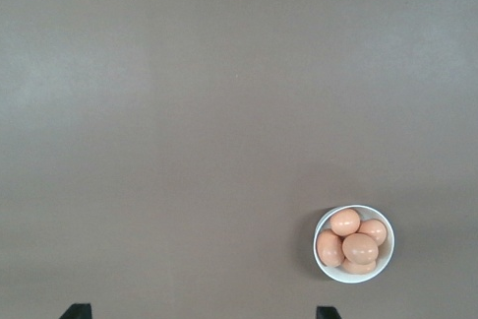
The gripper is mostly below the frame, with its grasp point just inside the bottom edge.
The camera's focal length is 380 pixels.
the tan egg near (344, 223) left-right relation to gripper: right
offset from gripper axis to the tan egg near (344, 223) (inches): 7.0 right, 2.1 down
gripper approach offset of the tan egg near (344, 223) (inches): 15.0
